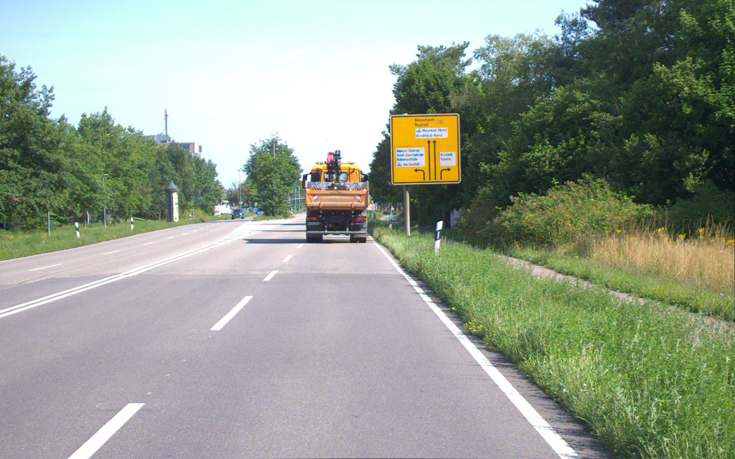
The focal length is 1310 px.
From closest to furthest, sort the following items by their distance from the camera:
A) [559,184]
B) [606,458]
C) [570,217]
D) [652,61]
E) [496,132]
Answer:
1. [606,458]
2. [570,217]
3. [559,184]
4. [652,61]
5. [496,132]

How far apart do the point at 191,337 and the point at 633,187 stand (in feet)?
102

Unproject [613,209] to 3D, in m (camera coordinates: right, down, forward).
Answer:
(7.95, -0.51, 42.06)

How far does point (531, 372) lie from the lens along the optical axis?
475 inches

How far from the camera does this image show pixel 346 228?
176ft

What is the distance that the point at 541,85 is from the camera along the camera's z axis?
71903 mm

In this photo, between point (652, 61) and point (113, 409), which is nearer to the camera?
point (113, 409)

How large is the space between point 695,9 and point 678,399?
160 feet

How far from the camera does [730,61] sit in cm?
4435

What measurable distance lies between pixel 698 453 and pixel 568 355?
453 cm

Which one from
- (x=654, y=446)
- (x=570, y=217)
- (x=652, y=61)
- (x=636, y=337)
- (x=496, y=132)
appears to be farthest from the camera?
(x=496, y=132)

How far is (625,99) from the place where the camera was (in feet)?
168

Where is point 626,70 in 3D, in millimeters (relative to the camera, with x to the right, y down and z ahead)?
(10836, -6370, 54455)

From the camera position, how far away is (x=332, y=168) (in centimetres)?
5720

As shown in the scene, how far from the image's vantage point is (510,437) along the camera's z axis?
874 centimetres

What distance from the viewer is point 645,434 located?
733 cm

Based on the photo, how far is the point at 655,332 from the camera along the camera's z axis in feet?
40.0

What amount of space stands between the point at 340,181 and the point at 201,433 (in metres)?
47.1

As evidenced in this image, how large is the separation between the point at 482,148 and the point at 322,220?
875 inches

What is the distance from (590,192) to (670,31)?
13.9 m

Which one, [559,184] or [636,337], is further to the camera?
[559,184]

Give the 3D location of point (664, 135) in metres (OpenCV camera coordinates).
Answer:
(9.93, -2.93, 43.51)

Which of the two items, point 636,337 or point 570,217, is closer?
point 636,337
